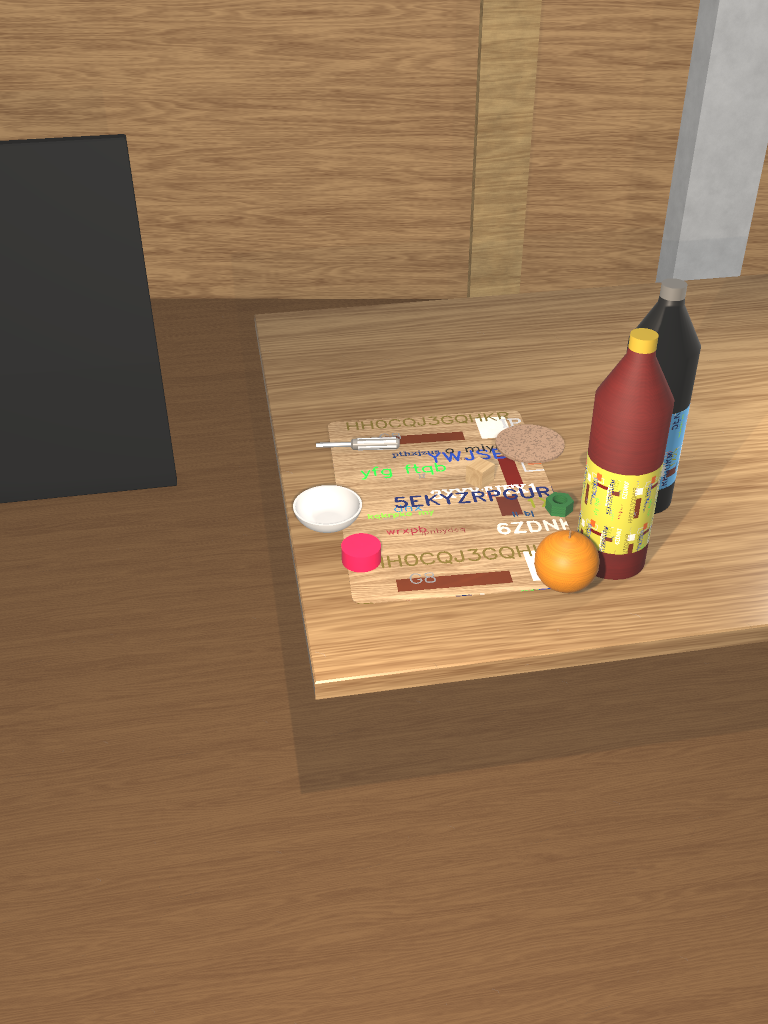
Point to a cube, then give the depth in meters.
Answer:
(480, 473), 1.428 meters

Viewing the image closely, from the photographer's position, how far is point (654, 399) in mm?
1146

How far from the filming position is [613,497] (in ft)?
3.984

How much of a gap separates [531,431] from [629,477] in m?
0.375

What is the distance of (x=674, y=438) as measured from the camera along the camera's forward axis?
133.0 centimetres

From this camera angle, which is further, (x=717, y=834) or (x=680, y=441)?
(x=717, y=834)

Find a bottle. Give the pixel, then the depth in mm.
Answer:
(626,458), 1180 mm

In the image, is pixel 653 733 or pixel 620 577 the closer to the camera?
pixel 620 577

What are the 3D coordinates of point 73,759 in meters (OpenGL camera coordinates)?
(-0.661, -0.527, -2.223)

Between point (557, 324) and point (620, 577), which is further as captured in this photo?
point (557, 324)

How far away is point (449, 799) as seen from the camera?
2133 millimetres

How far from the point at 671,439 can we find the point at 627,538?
16.6cm

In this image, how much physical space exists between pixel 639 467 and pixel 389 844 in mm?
1145

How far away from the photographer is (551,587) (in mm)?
1245

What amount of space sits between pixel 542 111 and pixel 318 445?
2578 millimetres

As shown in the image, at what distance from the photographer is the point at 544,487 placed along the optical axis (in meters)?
1.444

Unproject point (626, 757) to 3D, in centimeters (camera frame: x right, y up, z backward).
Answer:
(51.6, -52.2, -221.8)

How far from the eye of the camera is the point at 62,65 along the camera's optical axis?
11.734 ft

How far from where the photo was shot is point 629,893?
195.6cm
